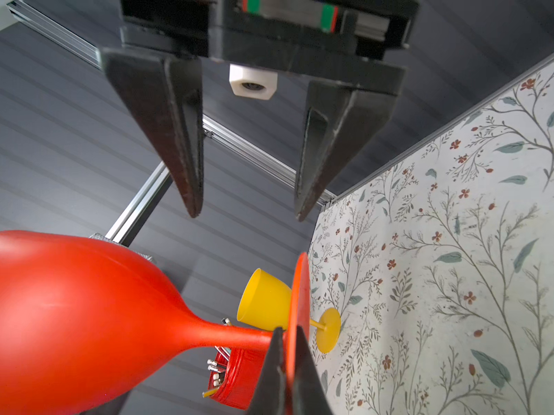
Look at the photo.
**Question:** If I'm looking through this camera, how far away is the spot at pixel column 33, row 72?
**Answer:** 0.599m or so.

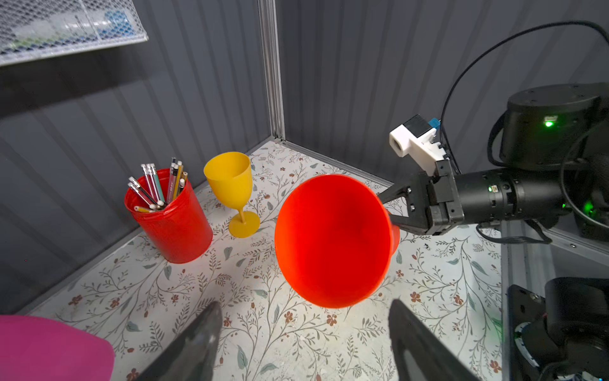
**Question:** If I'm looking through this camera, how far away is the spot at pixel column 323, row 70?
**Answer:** 0.615m or so.

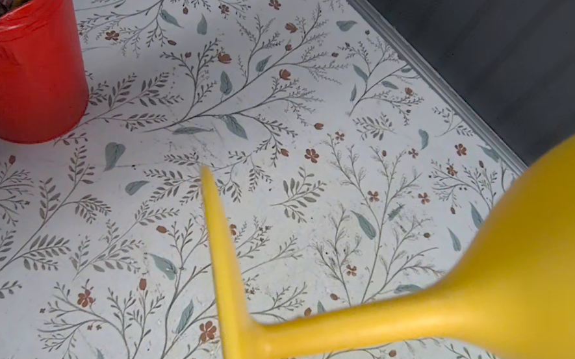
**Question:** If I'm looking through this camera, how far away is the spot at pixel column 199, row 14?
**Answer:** 0.531m or so.

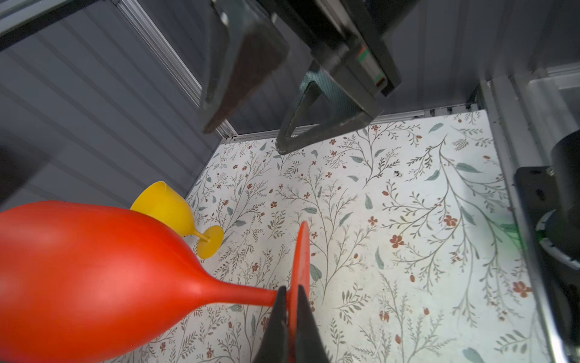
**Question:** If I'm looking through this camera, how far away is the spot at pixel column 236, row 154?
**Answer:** 0.639m or so.

